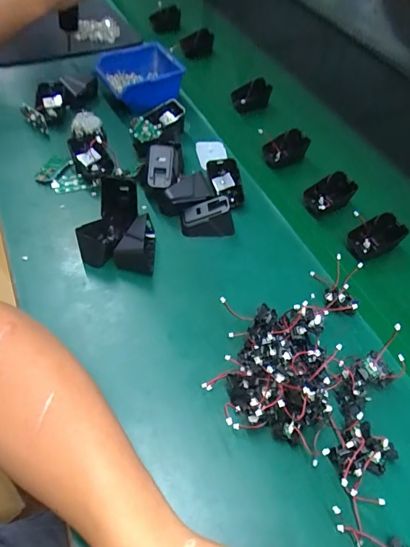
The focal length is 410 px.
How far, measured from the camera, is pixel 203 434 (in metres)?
0.379

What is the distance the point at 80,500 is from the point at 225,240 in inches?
13.10

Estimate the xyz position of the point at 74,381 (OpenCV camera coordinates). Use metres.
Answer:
(-0.106, 0.088, 0.330)

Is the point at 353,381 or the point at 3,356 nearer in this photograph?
the point at 3,356

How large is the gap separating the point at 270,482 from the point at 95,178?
1.414ft

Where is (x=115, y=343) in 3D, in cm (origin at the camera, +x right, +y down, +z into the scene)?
(-9.4, 7.4, 43.0)

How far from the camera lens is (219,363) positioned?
0.415 m

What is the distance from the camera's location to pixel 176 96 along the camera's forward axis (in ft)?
2.190

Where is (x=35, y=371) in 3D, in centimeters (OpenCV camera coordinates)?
(-13.1, 7.6, 31.7)

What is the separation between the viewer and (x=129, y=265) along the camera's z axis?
48.7 centimetres

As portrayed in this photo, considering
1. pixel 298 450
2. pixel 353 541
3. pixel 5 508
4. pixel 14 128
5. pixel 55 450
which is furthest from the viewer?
pixel 14 128

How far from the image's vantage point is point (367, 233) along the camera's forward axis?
0.528 m

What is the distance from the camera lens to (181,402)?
398mm

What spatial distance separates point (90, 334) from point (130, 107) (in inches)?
15.60

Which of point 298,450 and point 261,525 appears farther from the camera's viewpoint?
point 298,450

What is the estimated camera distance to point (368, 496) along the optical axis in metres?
0.347

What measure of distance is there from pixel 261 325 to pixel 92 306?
0.610ft

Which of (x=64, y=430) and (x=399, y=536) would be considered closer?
(x=64, y=430)

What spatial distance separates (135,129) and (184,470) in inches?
19.00

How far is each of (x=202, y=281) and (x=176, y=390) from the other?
139mm

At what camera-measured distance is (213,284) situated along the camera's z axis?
1.609ft

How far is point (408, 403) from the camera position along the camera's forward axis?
1.306 ft

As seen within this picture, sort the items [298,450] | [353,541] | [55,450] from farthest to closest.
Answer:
[298,450] → [353,541] → [55,450]
